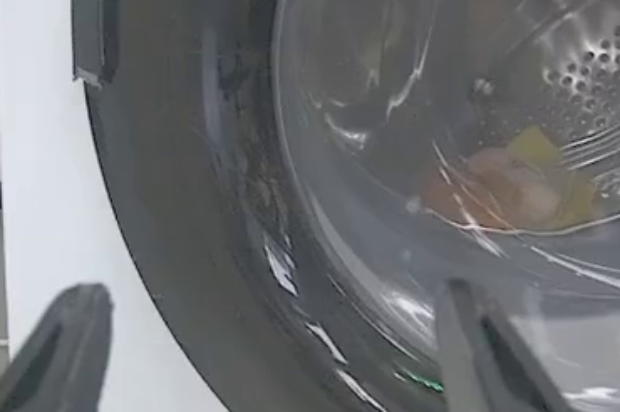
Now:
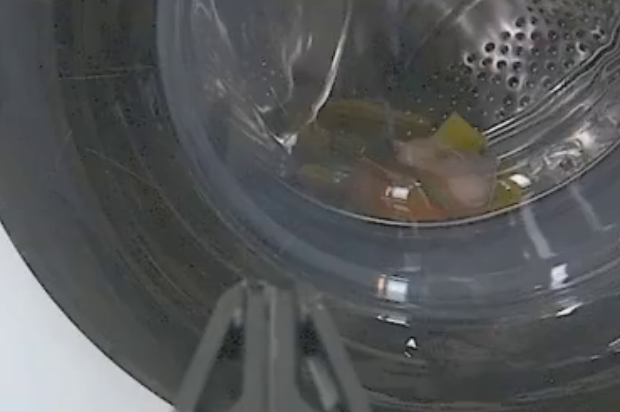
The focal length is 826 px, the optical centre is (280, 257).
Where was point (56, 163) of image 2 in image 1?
[168, 124]
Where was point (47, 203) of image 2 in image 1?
[154, 162]
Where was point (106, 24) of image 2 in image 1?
out of view
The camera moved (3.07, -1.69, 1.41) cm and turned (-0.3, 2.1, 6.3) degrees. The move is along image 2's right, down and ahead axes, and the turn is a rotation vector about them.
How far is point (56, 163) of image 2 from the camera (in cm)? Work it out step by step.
In image 1: (168, 124)
Lens distortion: small
Without the rotation = (168, 124) rotated by (0.3, -2.1, -6.3) degrees = (123, 134)
Parallax in x = 123 - 56 = 67 px
Pixels from centre = 123 - 280 = -157 px
Depth = (focal length * move right - pixels from centre * move ahead) / parallax = (826 * 3.07 - (-157) * 1.41) / 67 = (2535.82 - (-221.37)) / 67 = 2757.19 / 67 = 41.2 cm
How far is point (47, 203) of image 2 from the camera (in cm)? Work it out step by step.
In image 1: (154, 162)
Lens distortion: small
Without the rotation = (154, 162) rotated by (0.3, -2.1, -6.3) degrees = (113, 173)
Parallax in x = 113 - 47 = 66 px
Pixels from centre = 113 - 280 = -167 px
Depth = (focal length * move right - pixels from centre * move ahead) / parallax = (826 * 3.07 - (-167) * 1.41) / 66 = (2535.82 - (-235.47)) / 66 = 2771.29 / 66 = 42.0 cm
